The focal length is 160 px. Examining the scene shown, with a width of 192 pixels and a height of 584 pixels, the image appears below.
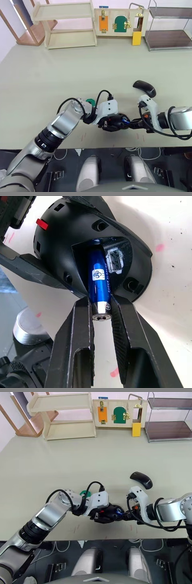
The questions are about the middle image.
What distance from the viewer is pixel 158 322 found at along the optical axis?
109 mm

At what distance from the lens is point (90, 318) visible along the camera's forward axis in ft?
0.24

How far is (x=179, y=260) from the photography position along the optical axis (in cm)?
10.4

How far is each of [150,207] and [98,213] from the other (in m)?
0.04

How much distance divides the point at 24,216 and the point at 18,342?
0.985 feet

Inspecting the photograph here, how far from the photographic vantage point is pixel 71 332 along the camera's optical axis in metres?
0.07

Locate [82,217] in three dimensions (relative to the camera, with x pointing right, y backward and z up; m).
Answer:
(-0.010, -0.111, 0.053)

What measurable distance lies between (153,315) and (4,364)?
1.787 feet

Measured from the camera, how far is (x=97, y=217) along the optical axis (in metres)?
0.11

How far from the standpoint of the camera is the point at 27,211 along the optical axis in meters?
0.13

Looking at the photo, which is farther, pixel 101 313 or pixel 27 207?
pixel 27 207

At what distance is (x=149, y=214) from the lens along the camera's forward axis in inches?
4.45

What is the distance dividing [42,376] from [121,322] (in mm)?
281

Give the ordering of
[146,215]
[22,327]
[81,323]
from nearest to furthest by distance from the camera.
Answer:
[81,323]
[146,215]
[22,327]

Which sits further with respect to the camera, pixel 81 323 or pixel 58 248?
pixel 58 248

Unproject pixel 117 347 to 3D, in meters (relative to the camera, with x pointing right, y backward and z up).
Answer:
(0.010, -0.076, -0.027)

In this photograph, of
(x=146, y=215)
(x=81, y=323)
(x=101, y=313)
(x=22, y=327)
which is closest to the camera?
(x=81, y=323)

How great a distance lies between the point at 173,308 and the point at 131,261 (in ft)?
0.13

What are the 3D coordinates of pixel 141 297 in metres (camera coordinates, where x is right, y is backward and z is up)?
(0.033, -0.115, -0.004)

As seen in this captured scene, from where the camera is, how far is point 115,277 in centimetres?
10.9

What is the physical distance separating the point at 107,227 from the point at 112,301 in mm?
49

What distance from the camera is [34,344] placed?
33.3 centimetres
